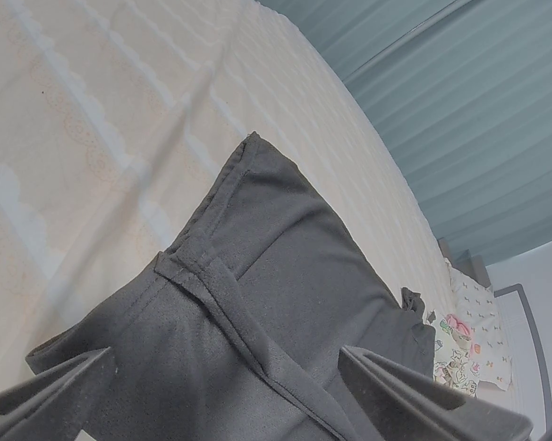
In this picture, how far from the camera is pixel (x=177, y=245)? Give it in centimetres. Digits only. 14.6
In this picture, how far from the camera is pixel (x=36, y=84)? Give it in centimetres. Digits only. 10.2
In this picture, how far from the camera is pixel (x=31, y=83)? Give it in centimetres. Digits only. 9.9
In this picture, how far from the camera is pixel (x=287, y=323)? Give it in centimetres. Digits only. 19.8
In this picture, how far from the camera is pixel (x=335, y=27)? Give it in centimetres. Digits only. 131.4
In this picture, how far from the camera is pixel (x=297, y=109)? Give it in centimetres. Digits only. 41.9
